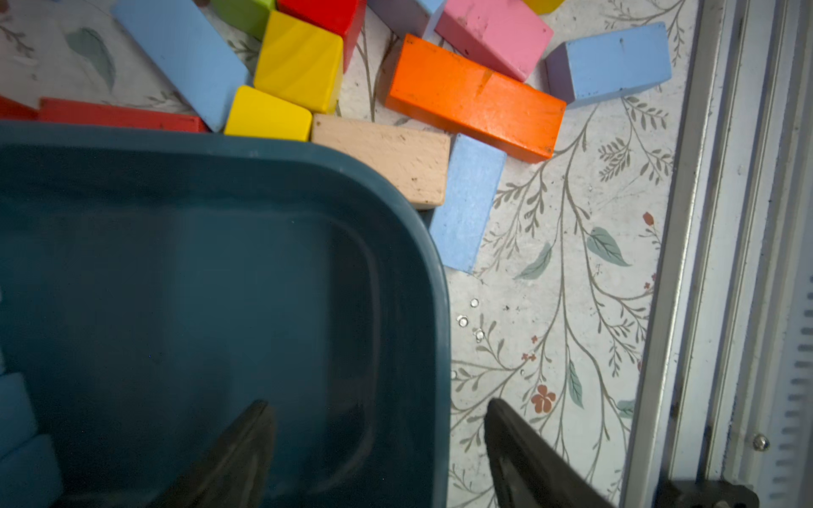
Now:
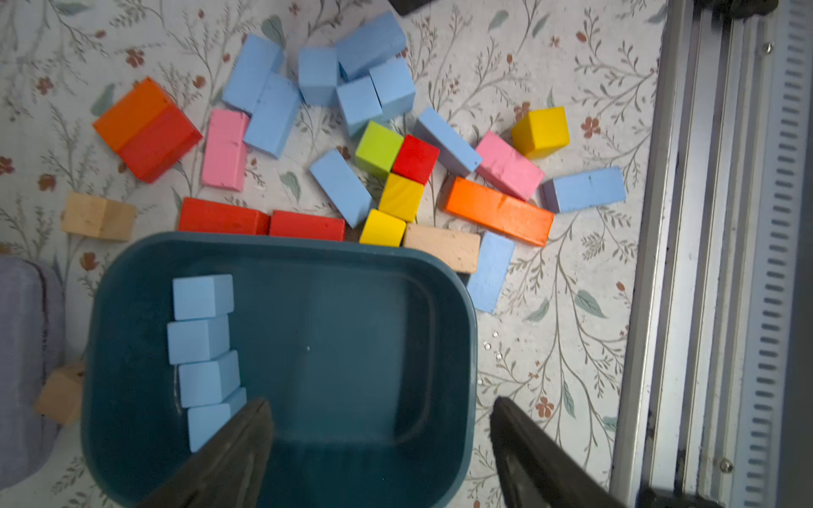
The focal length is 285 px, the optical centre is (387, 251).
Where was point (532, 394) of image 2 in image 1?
[527, 383]
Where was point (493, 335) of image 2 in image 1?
[472, 304]
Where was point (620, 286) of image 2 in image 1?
[648, 218]
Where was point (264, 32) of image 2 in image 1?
out of view
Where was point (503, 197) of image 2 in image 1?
[486, 74]
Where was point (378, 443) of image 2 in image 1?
[299, 485]
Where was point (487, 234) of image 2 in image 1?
[460, 139]
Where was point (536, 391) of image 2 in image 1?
[532, 378]
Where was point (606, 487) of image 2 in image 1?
[618, 488]
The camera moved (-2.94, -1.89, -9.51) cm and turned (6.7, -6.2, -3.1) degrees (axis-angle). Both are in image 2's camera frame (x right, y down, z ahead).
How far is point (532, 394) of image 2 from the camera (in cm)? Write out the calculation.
Match in image 1: (527, 383)
Lens distortion: small, but non-square pixels can throw off triangulation
Depth ≈ 24.1 cm
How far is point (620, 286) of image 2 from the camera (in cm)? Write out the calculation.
Match in image 1: (648, 218)
Lens distortion: small
Corrected for the turn = (648, 218) rotated by (-6.7, 6.2, 3.1) degrees = (711, 266)
Shift in x = 711 − 620 = 91 px
Pixels from centre = 711 − 387 = 324 px
Depth = (focal length × move right − pixels from centre × move ahead) ÷ shift = (285 × (-2.94) − 324 × (-9.51)) ÷ 91 = (-837.9 − (-3081.24)) ÷ 91 = 2243.34 ÷ 91 = 24.7 cm
